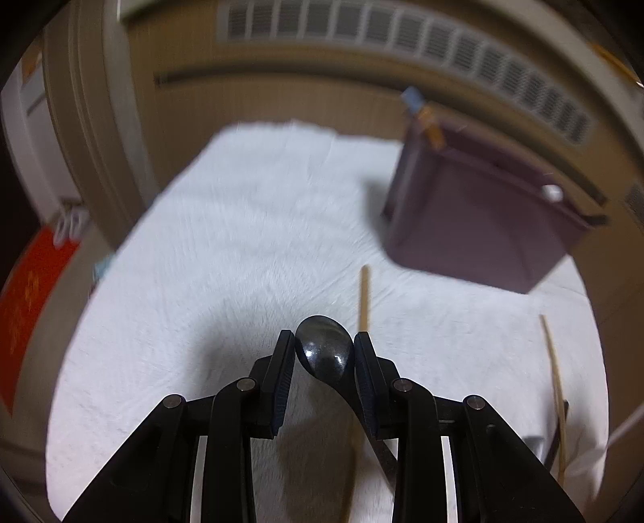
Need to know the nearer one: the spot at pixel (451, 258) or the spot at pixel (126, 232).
The spot at pixel (451, 258) sits closer.
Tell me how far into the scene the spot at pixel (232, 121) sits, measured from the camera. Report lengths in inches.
Roughly 12.9 inches.
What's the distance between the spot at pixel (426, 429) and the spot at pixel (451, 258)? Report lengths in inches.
My estimate is 6.1 inches.
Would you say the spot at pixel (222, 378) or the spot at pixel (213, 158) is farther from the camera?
The spot at pixel (213, 158) is the farther one.
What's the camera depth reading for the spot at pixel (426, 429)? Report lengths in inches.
It's roughly 2.2 inches from the lens.
